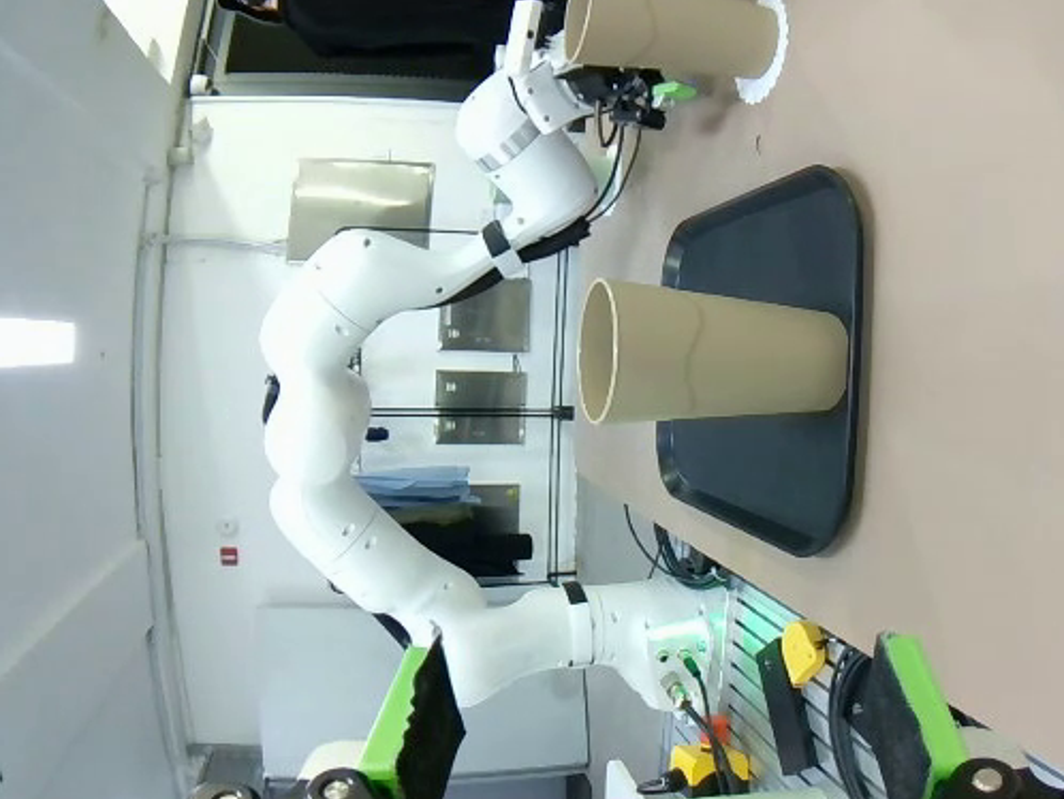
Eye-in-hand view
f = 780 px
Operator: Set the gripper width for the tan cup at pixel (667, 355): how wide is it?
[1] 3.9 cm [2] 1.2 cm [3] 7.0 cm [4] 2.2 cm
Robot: 3
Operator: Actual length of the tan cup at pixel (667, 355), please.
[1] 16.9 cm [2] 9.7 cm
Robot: 1
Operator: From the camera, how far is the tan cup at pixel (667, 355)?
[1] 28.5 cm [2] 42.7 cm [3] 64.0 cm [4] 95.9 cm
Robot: 2
